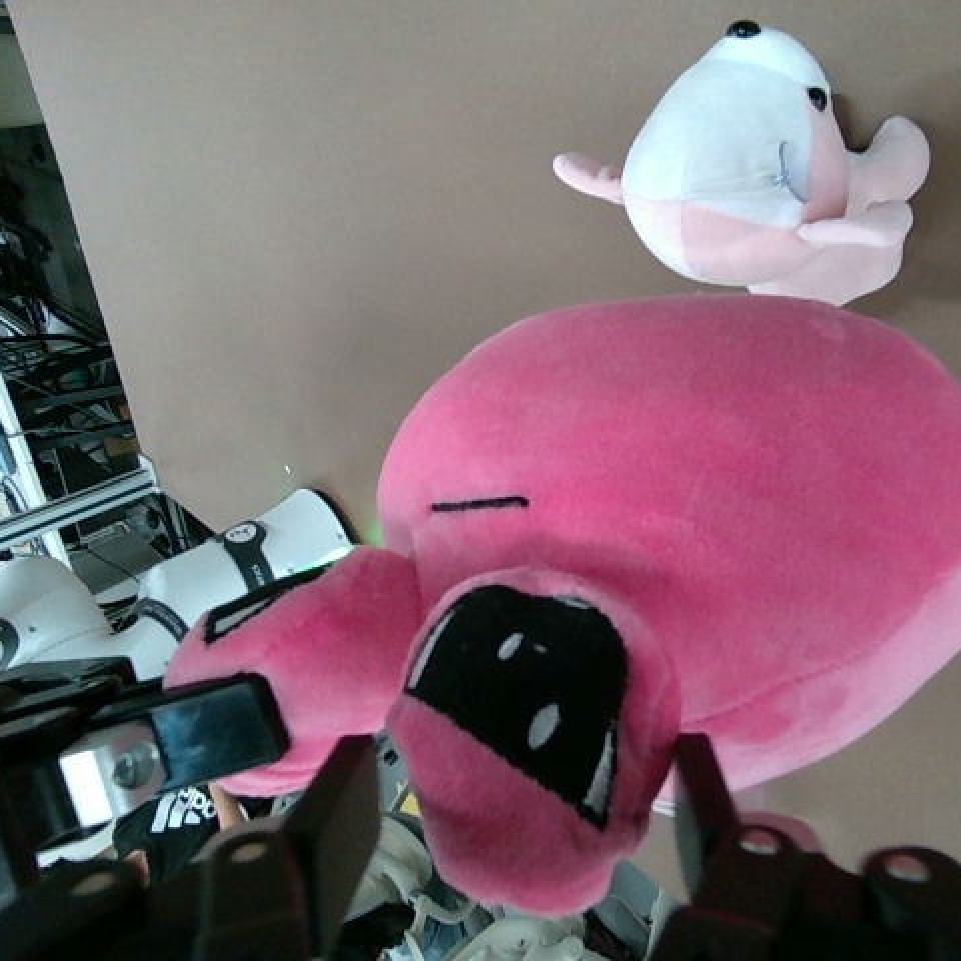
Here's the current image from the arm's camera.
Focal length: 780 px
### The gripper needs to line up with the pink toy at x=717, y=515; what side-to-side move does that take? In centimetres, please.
4.3 centimetres to the right.

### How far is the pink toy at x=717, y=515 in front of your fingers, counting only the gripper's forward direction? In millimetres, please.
13 millimetres.

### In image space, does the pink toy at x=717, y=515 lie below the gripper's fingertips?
No.

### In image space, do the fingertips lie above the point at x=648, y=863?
Yes.

